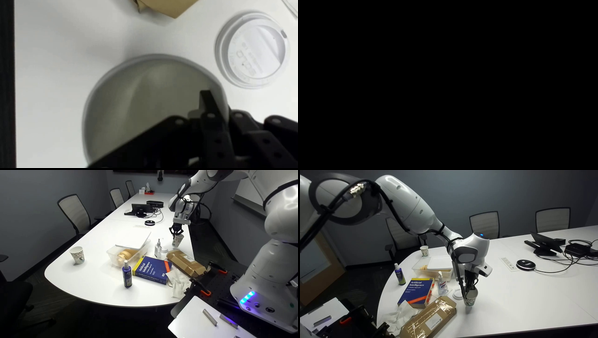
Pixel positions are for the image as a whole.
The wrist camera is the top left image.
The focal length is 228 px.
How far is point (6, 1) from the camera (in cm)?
90.6
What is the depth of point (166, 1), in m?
0.218
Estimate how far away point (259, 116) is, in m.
0.301
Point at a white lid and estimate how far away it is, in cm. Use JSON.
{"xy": [254, 50], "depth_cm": 26.4}
